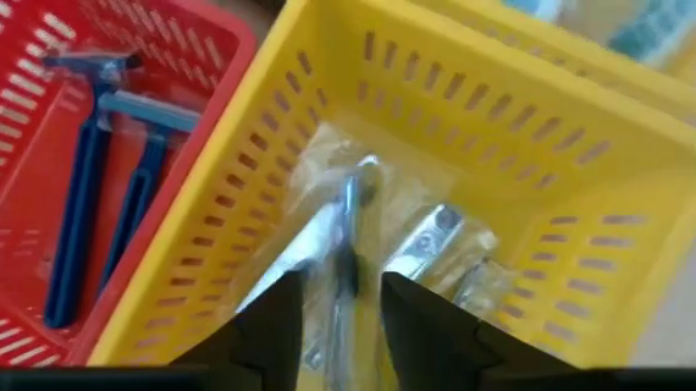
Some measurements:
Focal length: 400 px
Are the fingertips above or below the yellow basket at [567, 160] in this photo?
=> The fingertips appear below the yellow basket at [567, 160] in the photo.
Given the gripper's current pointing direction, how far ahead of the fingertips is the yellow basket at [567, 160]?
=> 0.8 in or so.
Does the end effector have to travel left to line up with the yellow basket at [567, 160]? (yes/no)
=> no
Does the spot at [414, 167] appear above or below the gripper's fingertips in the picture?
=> The spot at [414, 167] appears above the gripper's fingertips in the picture.
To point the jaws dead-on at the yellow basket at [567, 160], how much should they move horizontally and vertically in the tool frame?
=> You'd move 2.7 in right and 1.3 in up.
